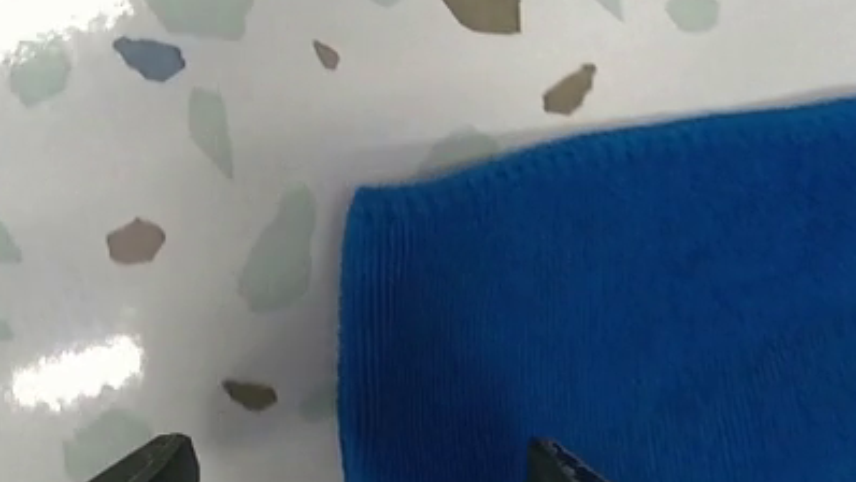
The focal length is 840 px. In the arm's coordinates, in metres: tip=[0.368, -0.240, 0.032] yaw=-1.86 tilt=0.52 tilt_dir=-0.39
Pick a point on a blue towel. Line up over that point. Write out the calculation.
Blue towel: pixel (792, 319)
Where the gripper would land: (355, 423)
Offset right in the image ≈ 0.083 m
Offset up in the image ≈ 0.019 m
Image right, in the arm's axes = (cos(yaw), sin(yaw)) = (cos(-1.86), sin(-1.86)) = (-0.285, -0.958)
Image up, in the arm's axes = (-sin(yaw), cos(yaw)) = (0.958, -0.285)
Move = offset right × image right + offset up × image up = 0.083 × (-0.285, -0.958) + 0.019 × (0.958, -0.285) = (-0.005, -0.085) m
Goal = tip + move = (0.368, -0.240) + (-0.005, -0.085) = (0.363, -0.325) m
Length of the move = √((-0.005)² + (-0.085)²) = 0.085 m
Lined up before moving (within 0.02 m)? 0.085 ≥ 0.02, so no
